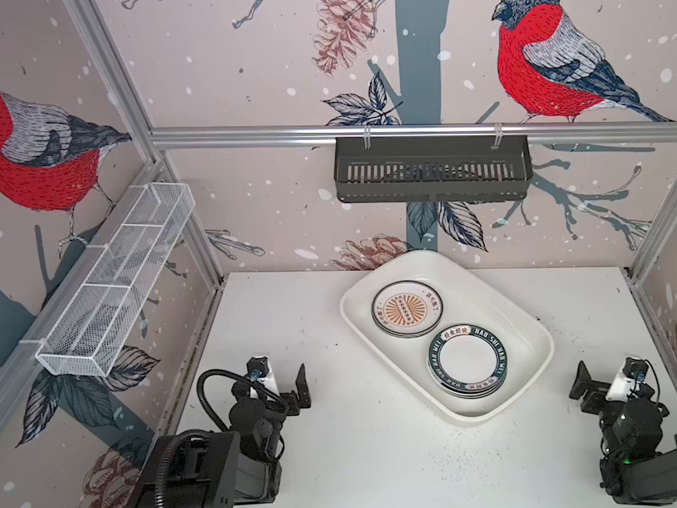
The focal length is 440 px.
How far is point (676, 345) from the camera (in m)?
1.104
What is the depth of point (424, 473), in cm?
88.2
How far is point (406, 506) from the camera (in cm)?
84.3
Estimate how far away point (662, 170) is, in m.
1.033
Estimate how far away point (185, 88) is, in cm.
88.9
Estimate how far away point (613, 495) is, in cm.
71.0
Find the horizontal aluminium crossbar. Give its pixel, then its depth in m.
(333, 137), 0.920 m
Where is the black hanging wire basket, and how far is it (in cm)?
(368, 169), 95.7 cm
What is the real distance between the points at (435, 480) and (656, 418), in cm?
41.5
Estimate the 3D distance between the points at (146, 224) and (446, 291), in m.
0.699
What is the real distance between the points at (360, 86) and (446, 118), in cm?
19.4
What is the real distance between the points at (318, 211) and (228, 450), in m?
0.739
